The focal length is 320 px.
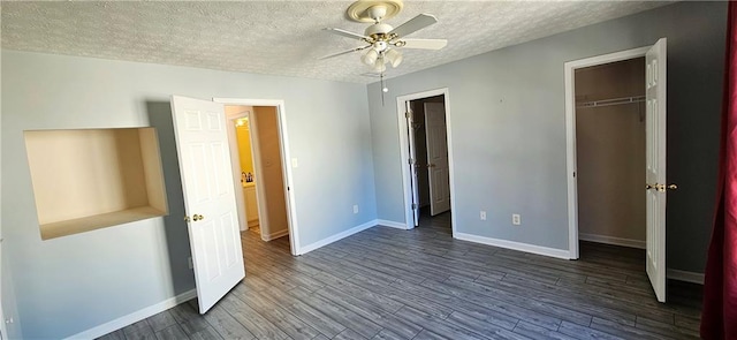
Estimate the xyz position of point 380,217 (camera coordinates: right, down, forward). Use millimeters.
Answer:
(192, 751, 5145)

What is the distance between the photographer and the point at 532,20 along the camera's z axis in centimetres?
261

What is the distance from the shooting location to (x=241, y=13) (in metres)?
2.03

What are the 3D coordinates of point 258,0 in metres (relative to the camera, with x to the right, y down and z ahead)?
(-0.64, -0.98, 1.87)

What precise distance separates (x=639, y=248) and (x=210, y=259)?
4.39 m

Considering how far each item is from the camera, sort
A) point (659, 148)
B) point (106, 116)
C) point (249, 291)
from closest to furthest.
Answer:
point (659, 148) < point (106, 116) < point (249, 291)

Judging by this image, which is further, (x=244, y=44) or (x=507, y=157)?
(x=507, y=157)

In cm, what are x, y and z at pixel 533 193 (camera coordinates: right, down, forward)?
(177, 25, 347)

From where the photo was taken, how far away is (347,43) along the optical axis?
275 centimetres

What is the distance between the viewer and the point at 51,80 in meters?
2.42

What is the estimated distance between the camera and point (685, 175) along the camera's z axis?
262cm

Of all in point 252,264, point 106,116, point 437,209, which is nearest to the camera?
point 106,116

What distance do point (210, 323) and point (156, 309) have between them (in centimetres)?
64

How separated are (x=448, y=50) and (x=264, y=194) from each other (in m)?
3.20

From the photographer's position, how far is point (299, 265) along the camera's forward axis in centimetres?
379

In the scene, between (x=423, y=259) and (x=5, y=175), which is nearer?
(x=5, y=175)

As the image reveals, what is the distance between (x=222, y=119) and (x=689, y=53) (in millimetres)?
4041

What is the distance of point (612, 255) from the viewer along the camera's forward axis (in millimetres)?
3357

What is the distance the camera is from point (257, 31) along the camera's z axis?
2.35m

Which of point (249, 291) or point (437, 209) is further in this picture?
point (437, 209)

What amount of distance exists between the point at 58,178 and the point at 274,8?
2636 mm

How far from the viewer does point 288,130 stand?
4.03m

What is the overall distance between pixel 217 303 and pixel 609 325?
3158 mm
